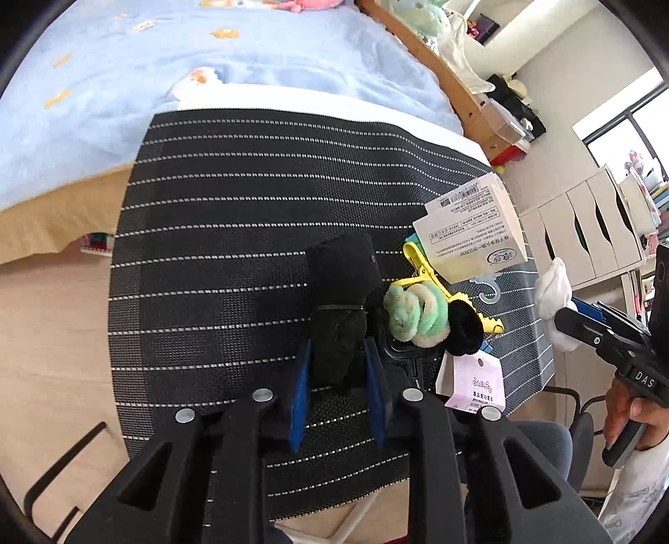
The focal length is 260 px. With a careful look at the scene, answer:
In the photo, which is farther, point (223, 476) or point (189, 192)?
point (189, 192)

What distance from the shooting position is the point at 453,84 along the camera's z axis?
1.173ft

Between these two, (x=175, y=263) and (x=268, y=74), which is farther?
(x=268, y=74)

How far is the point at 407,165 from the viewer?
20.7 cm

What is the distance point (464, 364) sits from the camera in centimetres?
15.4

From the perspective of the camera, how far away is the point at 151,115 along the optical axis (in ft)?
0.466

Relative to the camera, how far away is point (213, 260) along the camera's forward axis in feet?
0.440

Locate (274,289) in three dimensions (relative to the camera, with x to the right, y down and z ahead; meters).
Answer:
(-0.036, 0.004, 0.143)

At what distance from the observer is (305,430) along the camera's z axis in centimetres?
12.5

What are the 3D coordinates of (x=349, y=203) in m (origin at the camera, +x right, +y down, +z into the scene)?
(0.009, -0.057, 0.179)

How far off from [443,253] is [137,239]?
0.651ft

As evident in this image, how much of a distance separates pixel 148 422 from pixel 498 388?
23.3cm

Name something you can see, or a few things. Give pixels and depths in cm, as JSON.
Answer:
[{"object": "black rolled sock", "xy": [341, 309], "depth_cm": 11.9}, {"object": "black striped mat", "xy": [234, 218], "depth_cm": 14.6}, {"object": "pink paper tag", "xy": [477, 383], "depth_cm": 14.9}, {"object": "green-and-white hair scrunchie", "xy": [415, 309], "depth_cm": 13.6}, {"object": "yellow clip", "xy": [426, 263], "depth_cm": 16.9}, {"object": "black scrunchie", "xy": [464, 327], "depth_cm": 14.9}]

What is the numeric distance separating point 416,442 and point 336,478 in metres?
0.097

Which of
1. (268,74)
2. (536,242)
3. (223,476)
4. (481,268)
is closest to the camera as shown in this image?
(223,476)

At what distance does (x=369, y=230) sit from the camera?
0.178 meters

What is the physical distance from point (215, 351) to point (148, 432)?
0.066 metres

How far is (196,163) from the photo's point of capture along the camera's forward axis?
0.145 m
